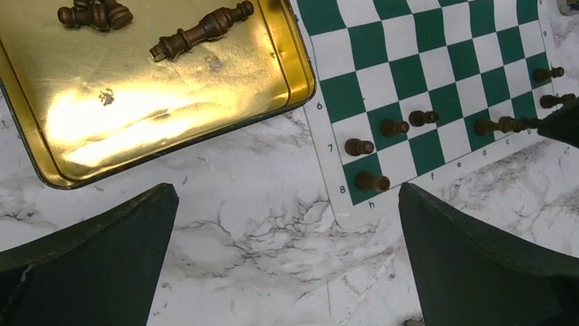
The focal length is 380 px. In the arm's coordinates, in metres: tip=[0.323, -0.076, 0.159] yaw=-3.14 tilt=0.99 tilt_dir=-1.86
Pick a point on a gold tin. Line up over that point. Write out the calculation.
Gold tin: pixel (111, 108)
Going straight down, the gripper lands at: (215, 179)
Error right in the picture ≈ -0.071 m
Error up in the picture ≈ 0.048 m
Picture right, in the arm's axes = (cos(yaw), sin(yaw)) = (cos(-3.14), sin(-3.14)) = (-1.000, -0.002)
Picture up, in the arm's axes = (-sin(yaw), cos(yaw)) = (0.002, -1.000)
Move = error right * picture right + error up * picture up = -0.071 * (-1.000, -0.002) + 0.048 * (0.002, -1.000) = (0.071, -0.048) m
New position = tip + move = (0.323, -0.076) + (0.071, -0.048) = (0.394, -0.124) m
Distance to move = sqrt(0.071^2 + (-0.048)^2) = 0.086 m
Lined up before moving (within 0.02 m)? 0.086 >= 0.02, so no
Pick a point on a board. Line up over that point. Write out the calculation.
Board: pixel (419, 4)
Going straight down, the gripper lands at: (215, 179)
Error right in the picture ≈ 0.187 m
Error up in the picture ≈ 0.163 m
Picture right, in the arm's axes = (cos(yaw), sin(yaw)) = (cos(-3.14), sin(-3.14)) = (-1.000, -0.002)
Picture up, in the arm's axes = (-sin(yaw), cos(yaw)) = (0.002, -1.000)
Move = error right * picture right + error up * picture up = 0.187 * (-1.000, -0.002) + 0.163 * (0.002, -1.000) = (-0.187, -0.163) m
New position = tip + move = (0.323, -0.076) + (-0.187, -0.163) = (0.136, -0.239) m
Distance to move = sqrt((-0.187)^2 + (-0.163)^2) = 0.248 m
Lined up before moving (within 0.02 m)? 0.248 >= 0.02, so no
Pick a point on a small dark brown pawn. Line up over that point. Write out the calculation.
Small dark brown pawn: pixel (369, 182)
Going straight down, the gripper lands at: (215, 179)
Error right in the picture ≈ 0.126 m
Error up in the picture ≈ -0.004 m
Picture right, in the arm's axes = (cos(yaw), sin(yaw)) = (cos(-3.14), sin(-3.14)) = (-1.000, -0.002)
Picture up, in the arm's axes = (-sin(yaw), cos(yaw)) = (0.002, -1.000)
Move = error right * picture right + error up * picture up = 0.126 * (-1.000, -0.002) + (-0.004) * (0.002, -1.000) = (-0.126, 0.004) m
New position = tip + move = (0.323, -0.076) + (-0.126, 0.004) = (0.197, -0.072) m
Distance to move = sqrt((-0.126)^2 + 0.004^2) = 0.126 m
Lined up before moving (within 0.02 m)? 0.126 >= 0.02, so no
